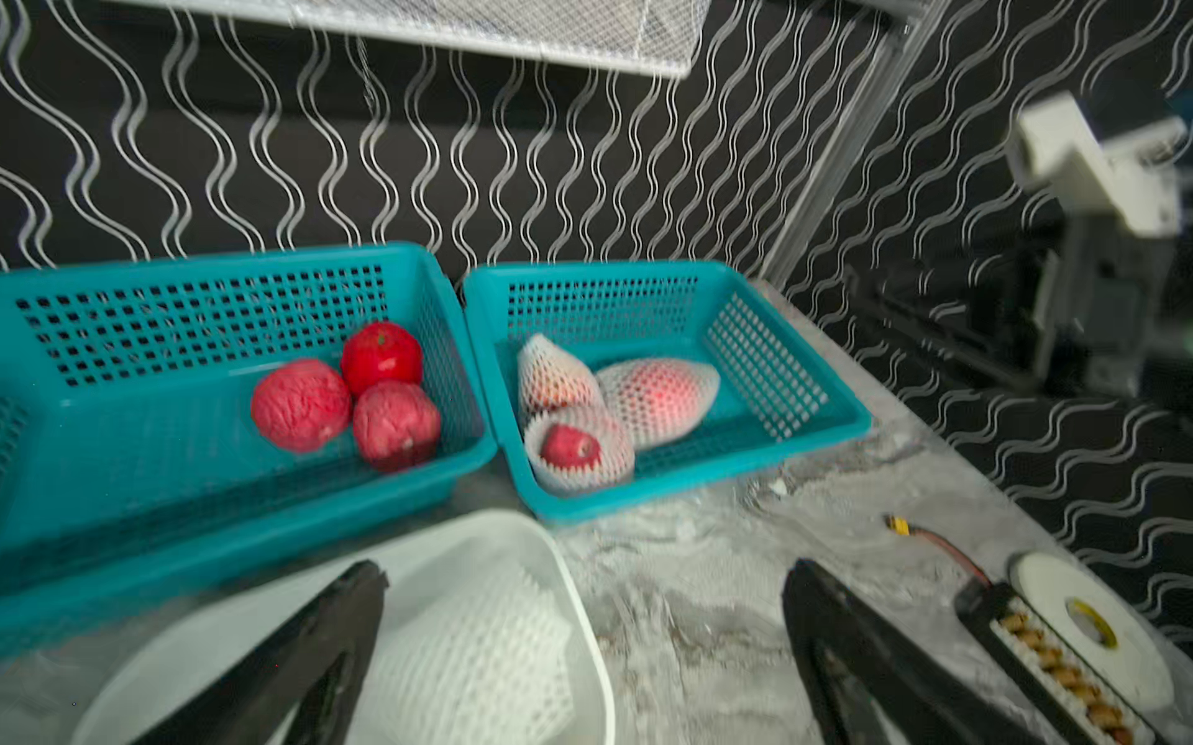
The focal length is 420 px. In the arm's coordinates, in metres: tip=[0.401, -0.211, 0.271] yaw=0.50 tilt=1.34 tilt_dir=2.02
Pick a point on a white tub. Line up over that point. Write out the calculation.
White tub: at (452, 555)
Spot straight below the gripper: below the image
Error right in the image ≈ -0.052 m
Error up in the image ≈ 0.096 m
Image right, in the arm's axes = (cos(yaw), sin(yaw)) = (cos(0.50), sin(0.50)) = (0.878, 0.479)
Image up, in the arm's axes = (-sin(yaw), cos(yaw)) = (-0.479, 0.878)
Move = error right · image right + error up · image up = -0.052 · (0.878, 0.479) + 0.096 · (-0.479, 0.878) = (-0.092, 0.059) m
New position = tip + move = (0.401, -0.211) + (-0.092, 0.059) = (0.309, -0.152) m
Distance to move = √((-0.092)² + 0.059²) = 0.109 m
Already lined up (within 0.02 m)? 0.109 ≥ 0.02, so no
